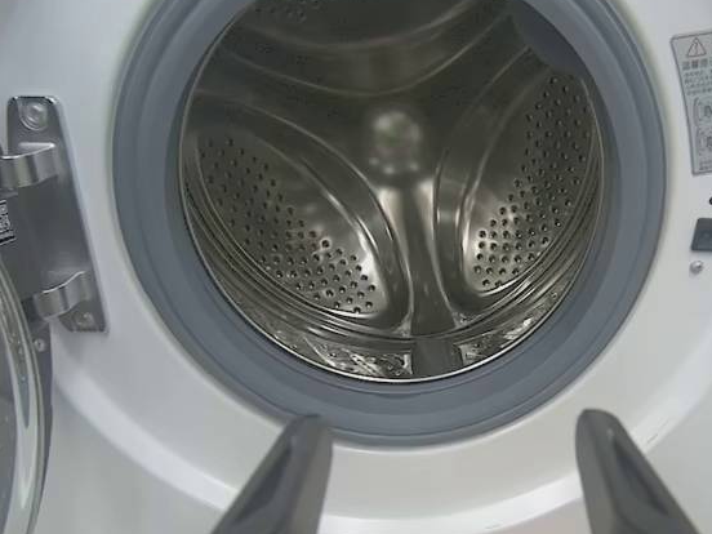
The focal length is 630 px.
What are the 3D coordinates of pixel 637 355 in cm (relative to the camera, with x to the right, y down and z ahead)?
(19.9, 6.2, 41.3)

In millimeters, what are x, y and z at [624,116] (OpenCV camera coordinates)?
(158, -89, 355)

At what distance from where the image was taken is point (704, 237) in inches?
14.92

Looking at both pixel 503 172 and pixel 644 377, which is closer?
pixel 644 377

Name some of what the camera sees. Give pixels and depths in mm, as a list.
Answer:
- chrome hinge (45, 214): 378 mm

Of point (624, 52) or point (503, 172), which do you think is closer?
point (624, 52)

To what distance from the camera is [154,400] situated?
1.449ft

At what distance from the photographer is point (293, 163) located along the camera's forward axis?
669 millimetres

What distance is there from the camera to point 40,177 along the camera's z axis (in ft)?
1.216

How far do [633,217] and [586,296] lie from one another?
0.064 meters

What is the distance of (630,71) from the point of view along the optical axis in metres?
0.347

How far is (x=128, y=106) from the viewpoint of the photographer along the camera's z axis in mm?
371

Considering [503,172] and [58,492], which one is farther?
[503,172]

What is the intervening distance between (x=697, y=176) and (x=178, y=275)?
1.080ft

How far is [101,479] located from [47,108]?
0.799ft

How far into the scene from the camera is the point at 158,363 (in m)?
0.432

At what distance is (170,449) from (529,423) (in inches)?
10.18

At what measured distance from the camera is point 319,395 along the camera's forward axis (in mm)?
451
